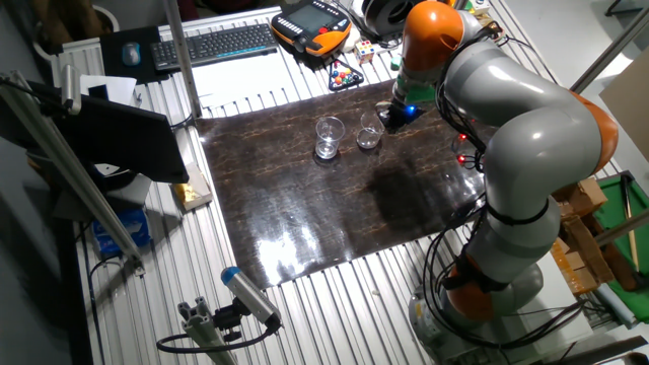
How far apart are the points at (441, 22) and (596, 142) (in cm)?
39.8
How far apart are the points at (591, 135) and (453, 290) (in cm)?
42.2
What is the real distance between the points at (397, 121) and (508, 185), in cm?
57.8
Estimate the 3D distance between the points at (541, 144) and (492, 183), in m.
0.100
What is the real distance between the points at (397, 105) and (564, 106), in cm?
51.4
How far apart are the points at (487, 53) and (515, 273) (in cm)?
42.0
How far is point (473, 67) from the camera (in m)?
0.848
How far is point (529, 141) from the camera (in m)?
0.703
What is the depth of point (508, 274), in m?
0.887
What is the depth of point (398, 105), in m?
1.204
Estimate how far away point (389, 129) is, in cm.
132.5
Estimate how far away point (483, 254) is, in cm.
90.8
